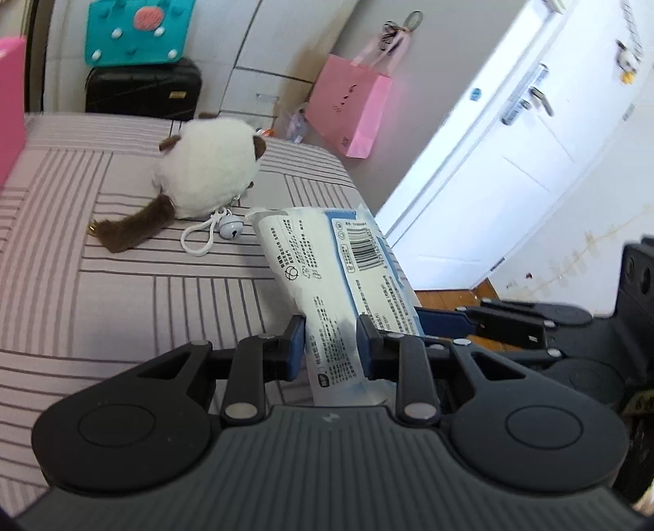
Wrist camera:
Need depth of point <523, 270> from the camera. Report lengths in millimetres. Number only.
1363
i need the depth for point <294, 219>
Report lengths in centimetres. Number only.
19.1
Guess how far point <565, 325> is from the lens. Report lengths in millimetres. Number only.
147
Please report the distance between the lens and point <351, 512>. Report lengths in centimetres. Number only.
3.3
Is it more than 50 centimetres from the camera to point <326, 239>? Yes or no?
No.
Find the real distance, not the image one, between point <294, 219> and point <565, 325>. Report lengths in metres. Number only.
0.190
